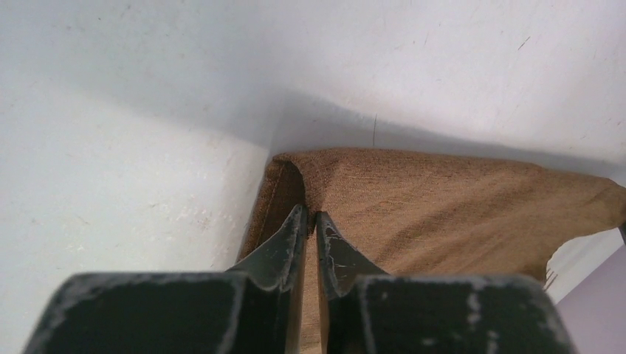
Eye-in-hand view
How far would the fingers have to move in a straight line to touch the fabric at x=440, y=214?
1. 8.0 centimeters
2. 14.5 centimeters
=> 2.
